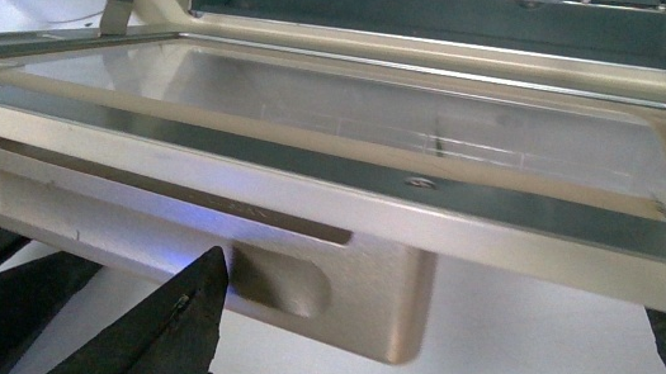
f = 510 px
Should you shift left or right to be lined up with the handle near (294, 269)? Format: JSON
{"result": "left"}
